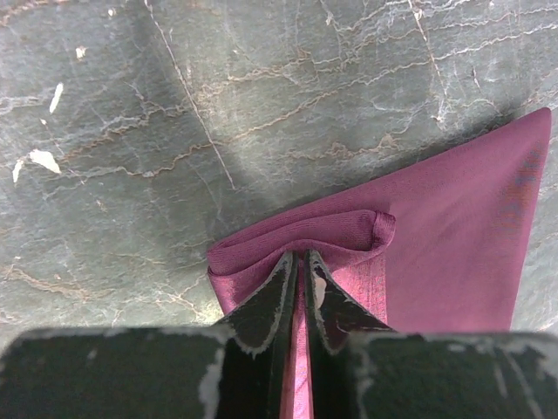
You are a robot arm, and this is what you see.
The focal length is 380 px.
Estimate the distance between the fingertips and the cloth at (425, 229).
2.9 inches.
